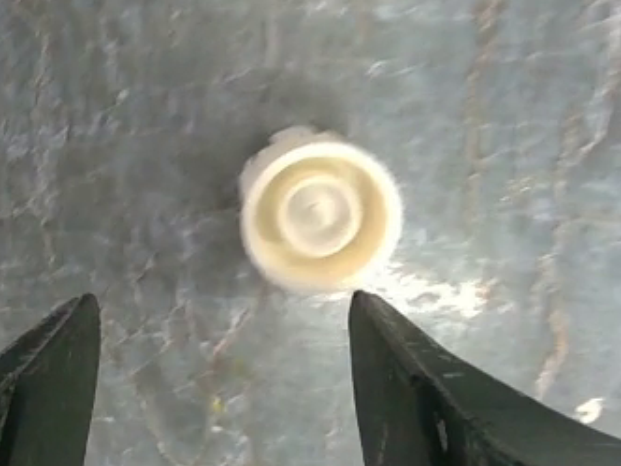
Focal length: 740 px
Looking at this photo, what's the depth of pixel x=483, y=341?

approx. 0.197 m

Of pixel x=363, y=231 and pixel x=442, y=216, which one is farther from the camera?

pixel x=442, y=216

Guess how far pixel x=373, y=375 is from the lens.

approx. 0.128 m

